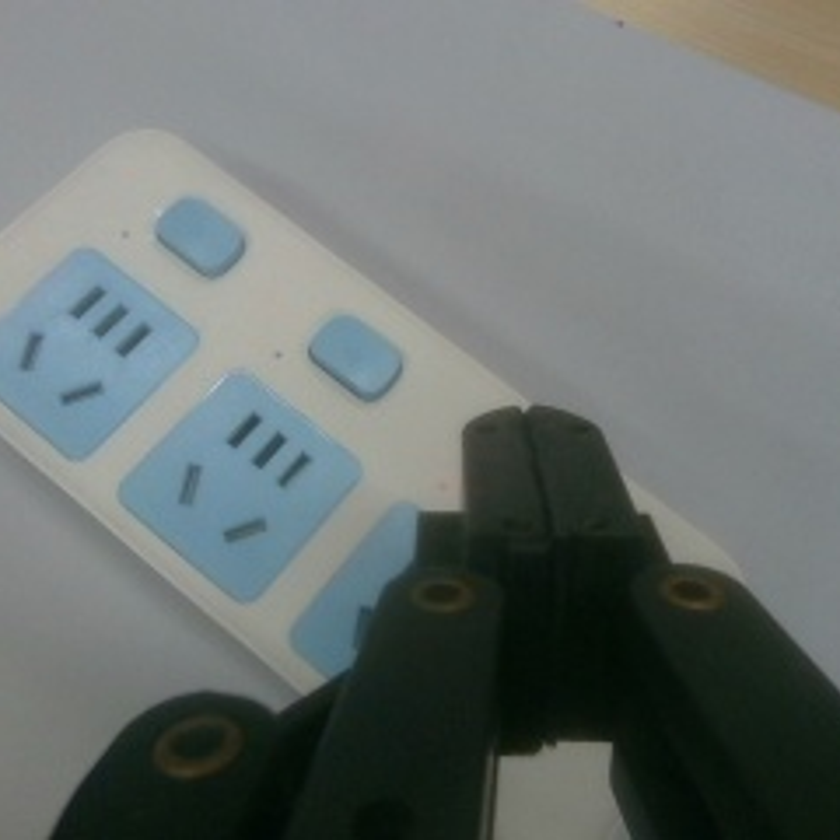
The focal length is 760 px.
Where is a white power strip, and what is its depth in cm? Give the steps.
Position in the image: (232, 397)
Endpoints: (105, 524), (318, 242)
Size in the image = sqrt((318 - 105)^2 + (524 - 242)^2) = 353 px
Real size ≈ 7.0 cm
Depth = focal length * real size / size in the image = 760 * 7.0 / 353 = 15.1 cm
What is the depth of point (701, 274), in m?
0.200
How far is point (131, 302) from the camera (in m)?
0.152
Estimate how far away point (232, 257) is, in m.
0.156
